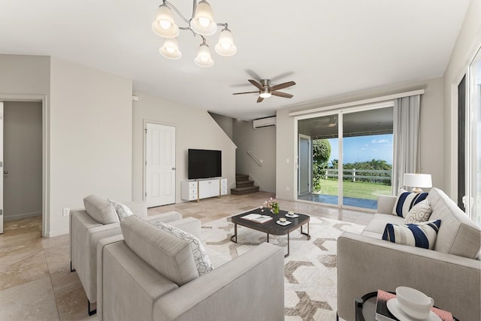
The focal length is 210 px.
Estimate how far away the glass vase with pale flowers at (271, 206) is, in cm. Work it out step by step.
Edges: (260, 207), (279, 207)
Real size: about 26.9 cm
Size in pixels = 279 - 260 = 19 px
Distance from the camera = focal length * real size / size in pixels = 210 * 26.9 / 19 = 297.3 cm
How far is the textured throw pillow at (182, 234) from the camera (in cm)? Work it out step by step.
Edges: (159, 221), (204, 274)
Real size: about 36.4 cm
Size in pixels = sqrt((204 - 159)^2 + (274 - 221)^2) = 70 px
Distance from the camera = focal length * real size / size in pixels = 210 * 36.4 / 70 = 109.2 cm
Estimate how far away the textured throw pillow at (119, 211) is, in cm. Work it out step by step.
Edges: (108, 199), (120, 221)
Real size: about 23.2 cm
Size in pixels = sqrt((120 - 108)^2 + (221 - 199)^2) = 25 px
Distance from the camera = focal length * real size / size in pixels = 210 * 23.2 / 25 = 194.9 cm
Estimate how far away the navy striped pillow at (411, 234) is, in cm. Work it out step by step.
Edges: (385, 225), (437, 235)
Real size: about 33.8 cm
Size in pixels = sqrt((437 - 385)^2 + (235 - 225)^2) = 53 px
Distance from the camera = focal length * real size / size in pixels = 210 * 33.8 / 53 = 133.9 cm
